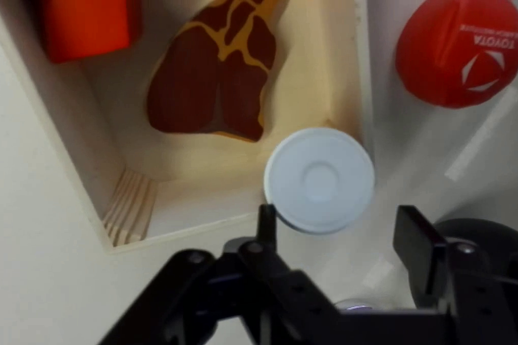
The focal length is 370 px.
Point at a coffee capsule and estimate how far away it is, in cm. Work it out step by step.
Pixel: (319, 181)
Edges: (283, 140), (354, 220)
Size in pixels = sqrt((354 - 283)^2 + (220 - 140)^2) = 107 px
Actual size: about 4.7 cm
Depth = focal length * actual size / size in pixels = 370 * 4.7 / 107 = 16.3 cm
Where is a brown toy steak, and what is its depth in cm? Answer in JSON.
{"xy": [213, 81], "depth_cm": 19.6}
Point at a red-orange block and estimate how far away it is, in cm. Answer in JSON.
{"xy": [92, 28], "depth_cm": 15.2}
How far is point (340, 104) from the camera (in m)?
0.20
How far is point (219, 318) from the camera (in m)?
0.12
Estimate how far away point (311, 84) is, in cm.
21.4
